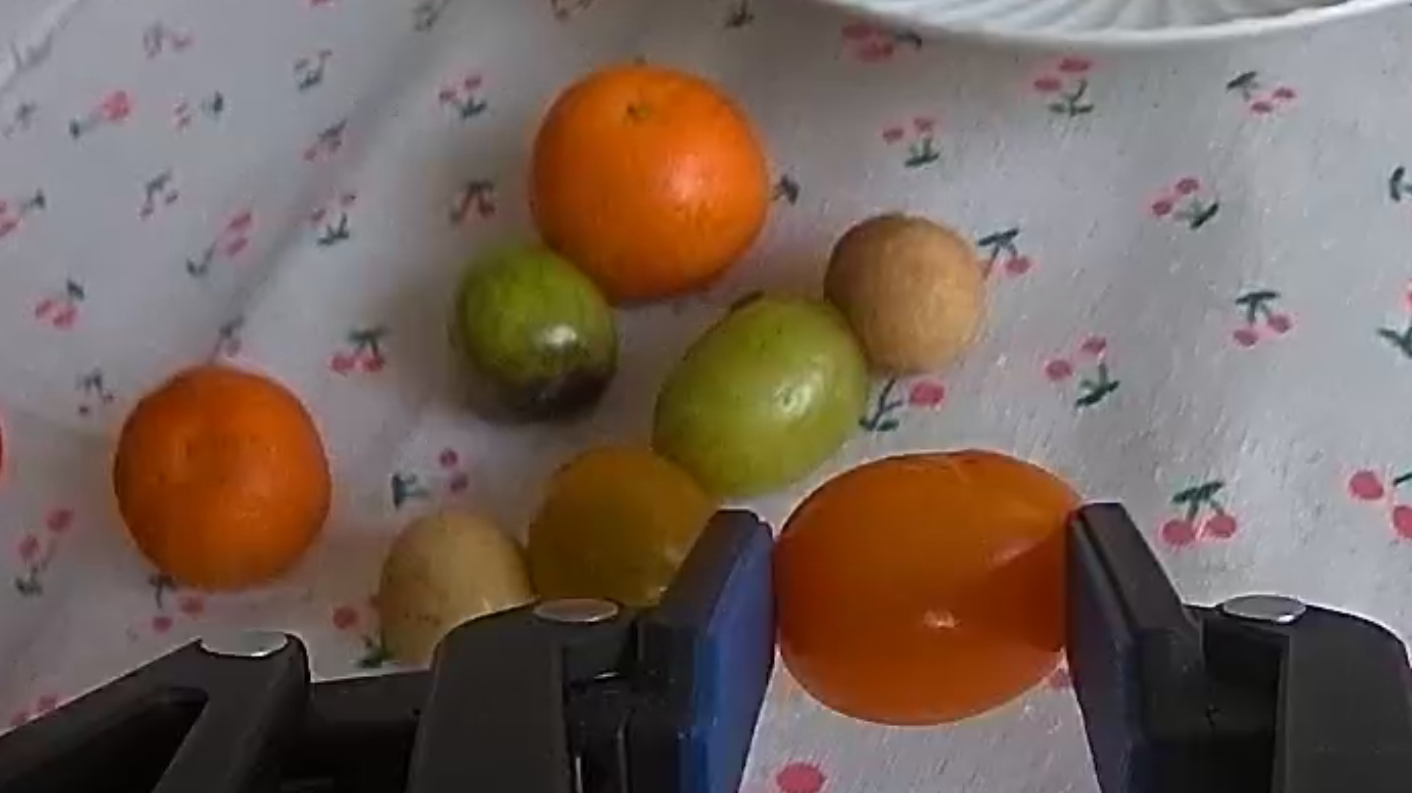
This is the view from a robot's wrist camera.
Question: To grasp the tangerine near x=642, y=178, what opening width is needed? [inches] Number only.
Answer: 1.7

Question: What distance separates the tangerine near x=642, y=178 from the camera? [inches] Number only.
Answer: 10.3

